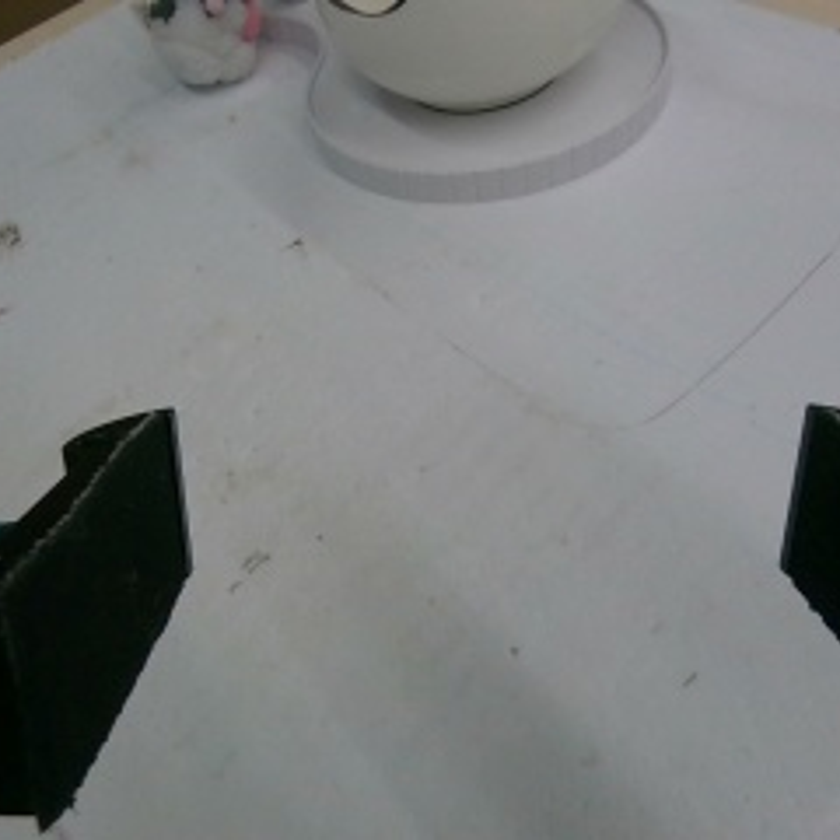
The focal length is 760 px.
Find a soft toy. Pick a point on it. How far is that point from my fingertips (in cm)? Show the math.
Where the fingertips would meet: at (465, 463), depth ≈ 11.2 cm
Soft toy: at (197, 47), depth ≈ 38.5 cm
Ahead = object depth - fingertip depth = 38.5 - 11.2 = 27.3 cm
Right of the fingertips ≈ -11.4 cm
Down from the fingertips ≈ -19.6 cm
Straight-line distance = √(ahead² + right² + down²) = √(27.3² + (-11.4)² + (-19.6)²) = 35.5 cm
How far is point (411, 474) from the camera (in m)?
0.24
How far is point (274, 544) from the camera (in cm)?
23.4
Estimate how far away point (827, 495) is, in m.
0.09
